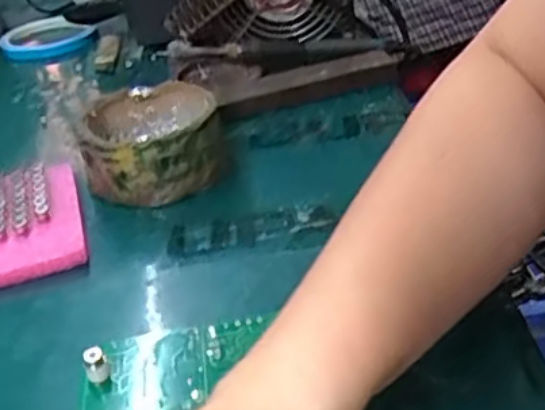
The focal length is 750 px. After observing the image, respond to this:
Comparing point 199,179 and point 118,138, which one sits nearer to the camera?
point 199,179

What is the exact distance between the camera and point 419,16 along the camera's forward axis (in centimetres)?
115.8

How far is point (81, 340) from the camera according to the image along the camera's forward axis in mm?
374

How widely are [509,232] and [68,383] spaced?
0.210 m

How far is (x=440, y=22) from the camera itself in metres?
1.150

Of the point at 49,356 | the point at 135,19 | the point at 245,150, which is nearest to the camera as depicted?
the point at 49,356

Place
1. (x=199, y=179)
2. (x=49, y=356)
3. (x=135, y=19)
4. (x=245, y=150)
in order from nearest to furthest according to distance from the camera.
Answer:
(x=49, y=356), (x=199, y=179), (x=245, y=150), (x=135, y=19)

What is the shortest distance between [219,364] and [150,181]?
159 mm

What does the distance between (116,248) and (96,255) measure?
0.013 m

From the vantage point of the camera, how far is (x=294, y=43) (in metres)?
0.617

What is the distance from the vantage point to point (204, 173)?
1.544 feet

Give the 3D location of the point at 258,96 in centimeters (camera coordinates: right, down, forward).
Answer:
(-1.0, -7.9, 55.0)

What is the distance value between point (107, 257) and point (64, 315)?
50mm

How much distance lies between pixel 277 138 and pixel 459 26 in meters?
0.720

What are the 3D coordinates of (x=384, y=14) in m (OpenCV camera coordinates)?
(0.175, -0.297, 1.167)

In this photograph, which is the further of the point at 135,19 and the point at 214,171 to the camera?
the point at 135,19

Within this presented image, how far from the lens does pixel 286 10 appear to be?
62.6cm

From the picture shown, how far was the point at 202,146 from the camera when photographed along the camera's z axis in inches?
18.25

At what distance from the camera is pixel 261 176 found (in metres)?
0.484

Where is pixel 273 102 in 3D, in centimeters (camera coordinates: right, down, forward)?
(0.1, -7.6, 55.4)

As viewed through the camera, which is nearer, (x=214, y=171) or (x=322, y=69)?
(x=214, y=171)

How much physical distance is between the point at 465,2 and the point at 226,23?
0.618 meters

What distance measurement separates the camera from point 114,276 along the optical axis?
41.4cm
